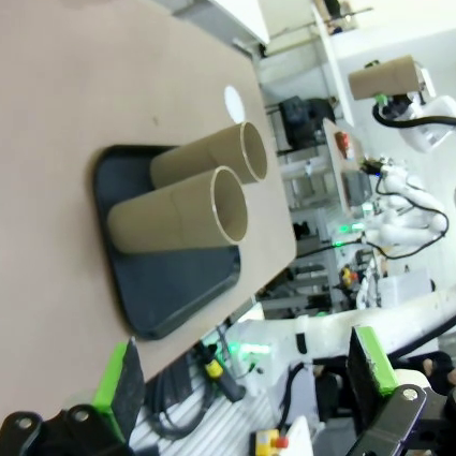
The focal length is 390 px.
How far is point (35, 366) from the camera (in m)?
0.336
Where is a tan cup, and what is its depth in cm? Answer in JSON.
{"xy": [199, 211], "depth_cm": 39.2}
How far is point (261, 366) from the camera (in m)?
0.954
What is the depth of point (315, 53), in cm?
376.5
